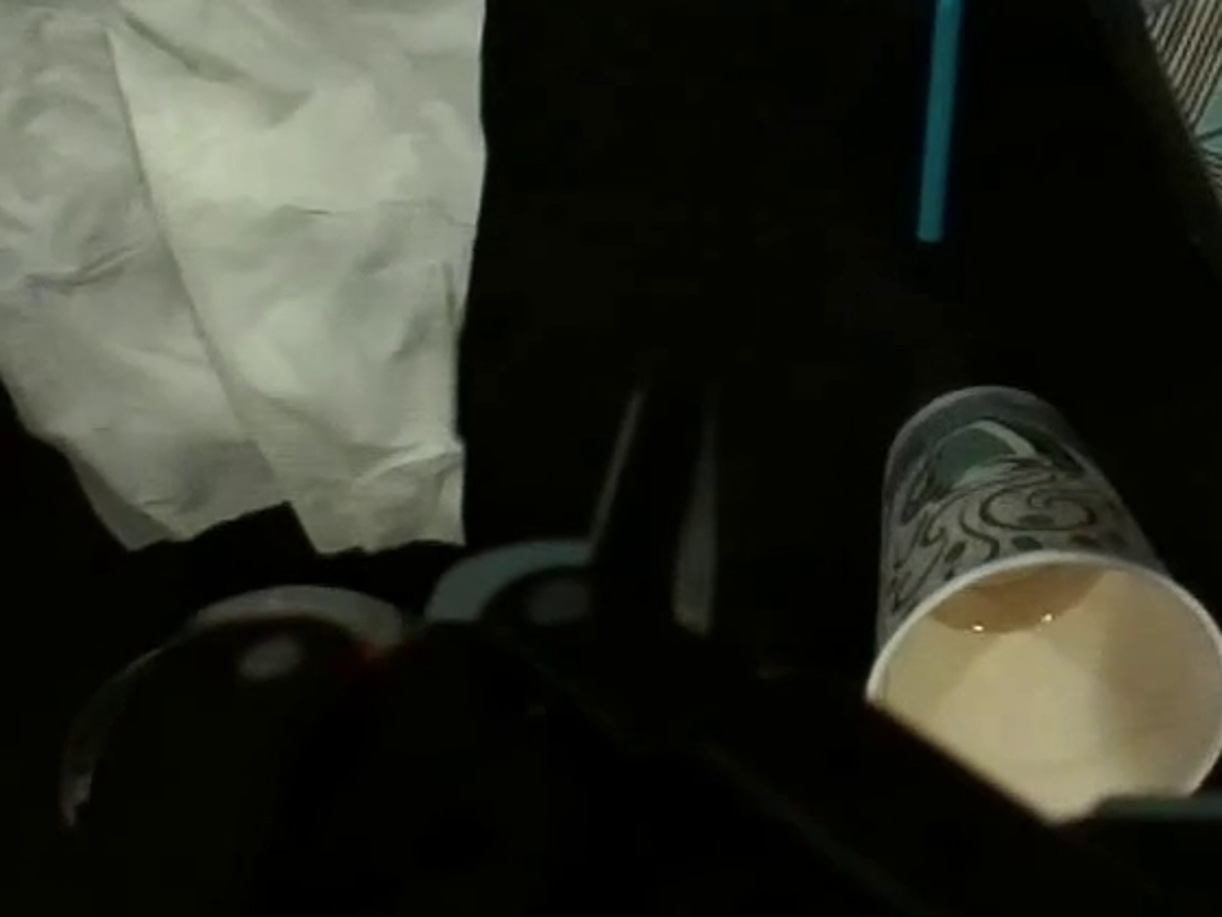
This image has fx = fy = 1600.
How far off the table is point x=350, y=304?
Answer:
2.1 cm
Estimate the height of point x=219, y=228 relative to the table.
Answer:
1.8 cm
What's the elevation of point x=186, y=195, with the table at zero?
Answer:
1.6 cm
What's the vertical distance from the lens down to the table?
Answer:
42.0 cm
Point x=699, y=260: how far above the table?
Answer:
0.0 cm
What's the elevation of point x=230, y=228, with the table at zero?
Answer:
1.7 cm
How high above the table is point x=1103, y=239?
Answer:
0.0 cm
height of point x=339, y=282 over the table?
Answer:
1.9 cm
